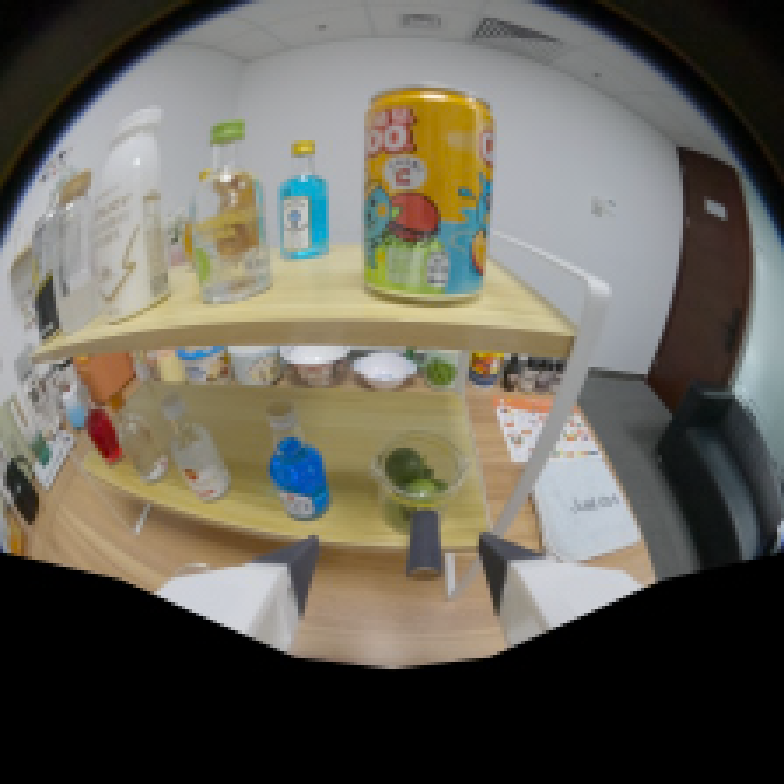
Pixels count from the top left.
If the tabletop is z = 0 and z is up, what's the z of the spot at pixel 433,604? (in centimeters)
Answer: Its height is 0.0 cm.
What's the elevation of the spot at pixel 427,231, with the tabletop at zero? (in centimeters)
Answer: It's 36.1 cm up.
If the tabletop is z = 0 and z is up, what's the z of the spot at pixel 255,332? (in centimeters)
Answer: It's 32.5 cm up.
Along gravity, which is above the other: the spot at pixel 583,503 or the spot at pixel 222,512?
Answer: It's the spot at pixel 222,512.
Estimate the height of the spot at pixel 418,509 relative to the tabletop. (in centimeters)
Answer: It's 20.1 cm up.
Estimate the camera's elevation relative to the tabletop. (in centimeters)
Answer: It's 37.1 cm up.
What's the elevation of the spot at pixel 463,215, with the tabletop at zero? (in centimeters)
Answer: It's 36.8 cm up.
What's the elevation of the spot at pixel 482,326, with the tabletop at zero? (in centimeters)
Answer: Its height is 33.0 cm.
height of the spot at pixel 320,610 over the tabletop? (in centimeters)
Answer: It's 0.0 cm up.
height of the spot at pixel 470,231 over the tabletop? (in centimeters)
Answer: Its height is 36.2 cm.
